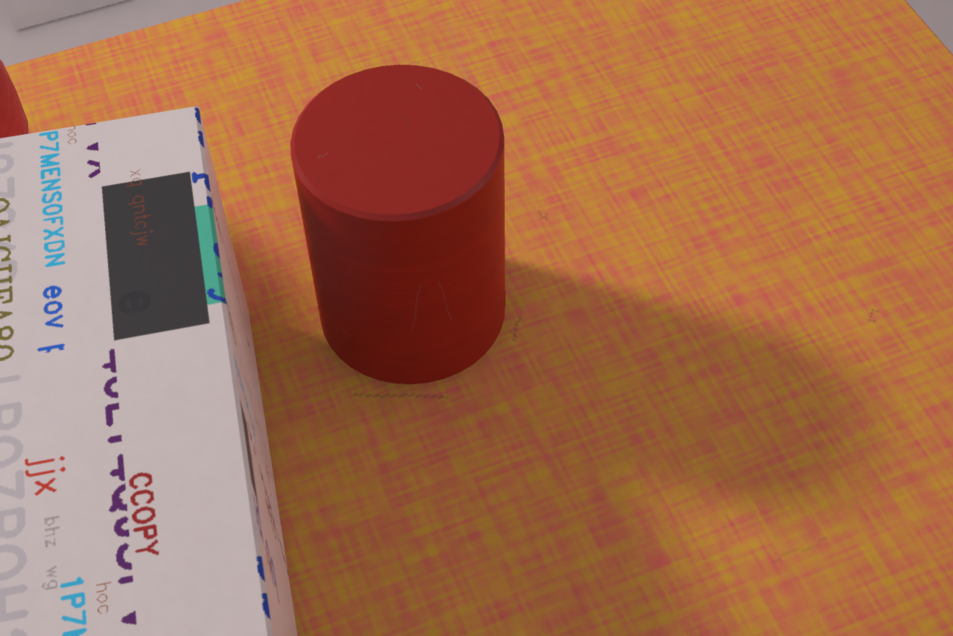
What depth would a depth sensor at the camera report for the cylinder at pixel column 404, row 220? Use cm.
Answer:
29.5 centimeters
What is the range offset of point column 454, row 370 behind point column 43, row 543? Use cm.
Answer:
10.3 centimeters
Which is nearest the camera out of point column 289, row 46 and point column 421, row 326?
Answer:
Point column 421, row 326
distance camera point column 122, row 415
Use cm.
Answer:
25.4 centimeters
